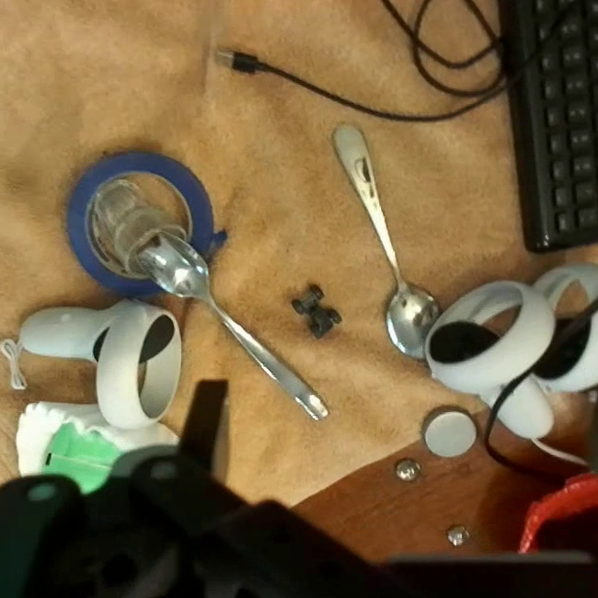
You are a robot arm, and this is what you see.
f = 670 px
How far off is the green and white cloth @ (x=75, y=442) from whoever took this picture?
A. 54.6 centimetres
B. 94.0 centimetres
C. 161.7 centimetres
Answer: A
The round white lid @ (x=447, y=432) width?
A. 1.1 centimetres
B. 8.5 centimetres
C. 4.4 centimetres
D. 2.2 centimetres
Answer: C
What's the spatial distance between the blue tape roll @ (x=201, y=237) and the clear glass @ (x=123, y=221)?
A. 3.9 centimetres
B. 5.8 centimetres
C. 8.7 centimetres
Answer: B
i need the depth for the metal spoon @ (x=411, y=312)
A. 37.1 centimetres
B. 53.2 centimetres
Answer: B
